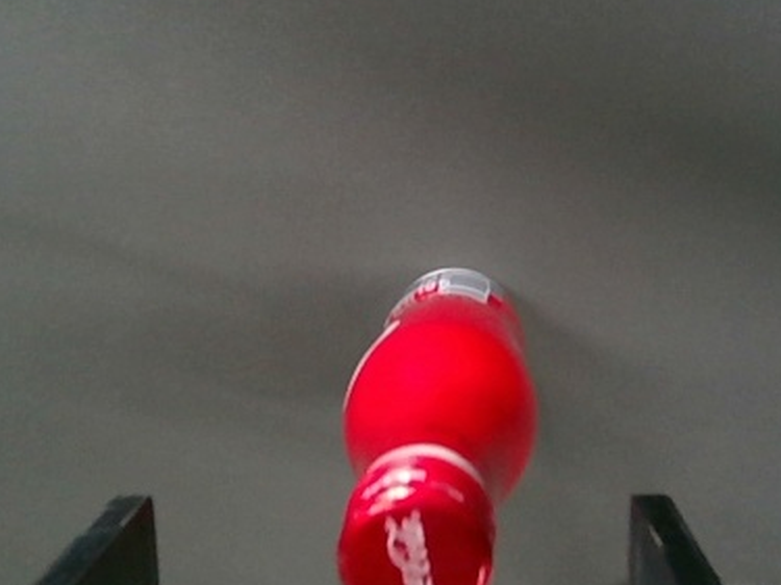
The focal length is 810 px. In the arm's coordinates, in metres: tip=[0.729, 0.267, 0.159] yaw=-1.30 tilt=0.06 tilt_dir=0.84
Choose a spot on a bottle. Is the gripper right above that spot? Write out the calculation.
Bottle: at (440, 398)
Where the gripper would land: (383, 509)
Gap right in the picture: about 0.010 m
Gap up in the picture: about 0.012 m
Picture right, in the arm's axes = (cos(yaw), sin(yaw)) = (cos(-1.30), sin(-1.30)) = (0.267, -0.964)
Picture up, in the arm's axes = (-sin(yaw), cos(yaw)) = (0.964, 0.267)
Move = gap right * picture right + gap up * picture up = 0.010 * (0.267, -0.964) + 0.012 * (0.964, 0.267) = (0.014, -0.006) m
Goal = tip + move = (0.729, 0.267) + (0.014, -0.006) = (0.743, 0.261) m
Distance to move = sqrt(0.014^2 + (-0.006)^2) = 0.015 m
Lined up (within 0.02 m)? 0.015 < 0.02, so yes
